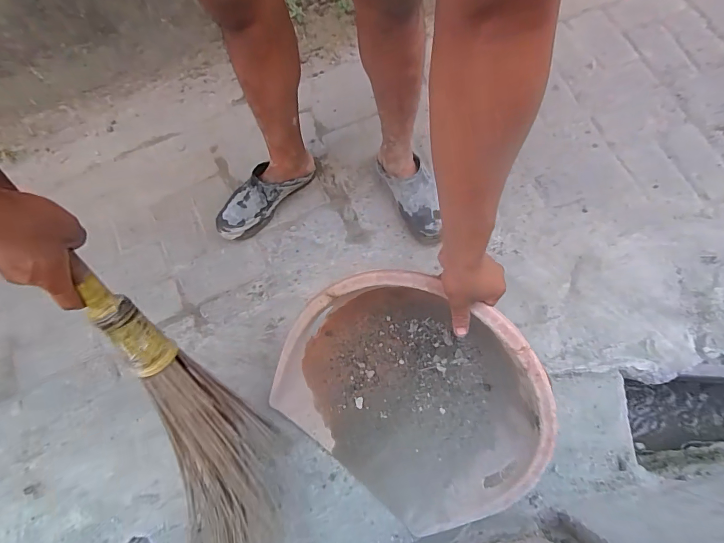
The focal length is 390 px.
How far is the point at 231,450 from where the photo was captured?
54.6 cm

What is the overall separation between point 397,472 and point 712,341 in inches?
25.14

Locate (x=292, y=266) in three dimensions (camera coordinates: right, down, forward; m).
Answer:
(-0.163, -0.010, 0.906)

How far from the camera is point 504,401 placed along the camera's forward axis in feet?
2.096

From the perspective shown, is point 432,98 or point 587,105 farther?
point 587,105

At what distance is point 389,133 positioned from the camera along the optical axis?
2.705 feet

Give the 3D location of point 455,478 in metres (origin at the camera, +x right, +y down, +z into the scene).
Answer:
(0.163, 0.362, 0.662)

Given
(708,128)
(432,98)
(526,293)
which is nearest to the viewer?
(432,98)

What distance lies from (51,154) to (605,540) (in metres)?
1.475

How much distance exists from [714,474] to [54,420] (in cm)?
130.2

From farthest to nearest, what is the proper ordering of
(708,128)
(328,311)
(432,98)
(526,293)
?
(708,128)
(526,293)
(328,311)
(432,98)

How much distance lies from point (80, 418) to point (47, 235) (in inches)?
26.07

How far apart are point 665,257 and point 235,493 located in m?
0.925

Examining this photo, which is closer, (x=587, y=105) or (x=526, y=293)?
(x=526, y=293)

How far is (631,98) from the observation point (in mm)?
986

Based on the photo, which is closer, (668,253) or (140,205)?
(668,253)

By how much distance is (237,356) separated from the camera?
823 millimetres

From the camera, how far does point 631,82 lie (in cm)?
99.7

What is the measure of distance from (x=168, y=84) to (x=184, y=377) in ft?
3.033

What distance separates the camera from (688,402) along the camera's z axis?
0.894 metres

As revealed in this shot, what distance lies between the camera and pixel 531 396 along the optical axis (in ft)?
1.858

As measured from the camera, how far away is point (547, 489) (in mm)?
670

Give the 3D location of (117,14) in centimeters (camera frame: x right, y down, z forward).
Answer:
(-56.5, -59.2, 90.9)
